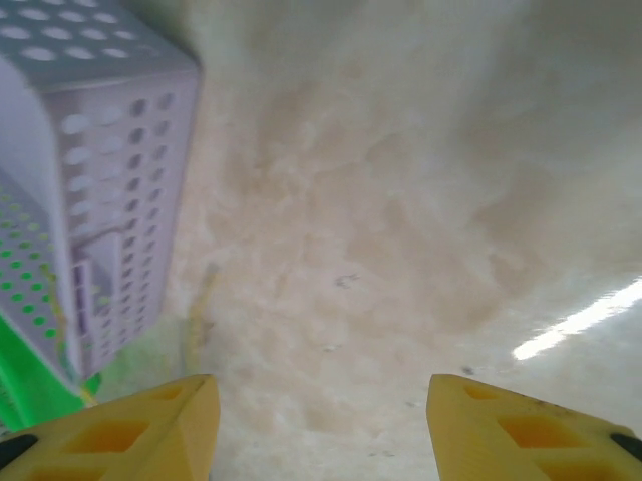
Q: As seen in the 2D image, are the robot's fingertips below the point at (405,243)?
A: yes
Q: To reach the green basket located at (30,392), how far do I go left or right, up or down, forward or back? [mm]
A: 293 millimeters to the left / 233 millimeters down / 223 millimeters forward
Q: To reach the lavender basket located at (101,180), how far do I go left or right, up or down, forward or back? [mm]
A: 99 millimeters to the left / 22 millimeters up / 102 millimeters forward
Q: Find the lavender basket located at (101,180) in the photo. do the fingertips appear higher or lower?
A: lower
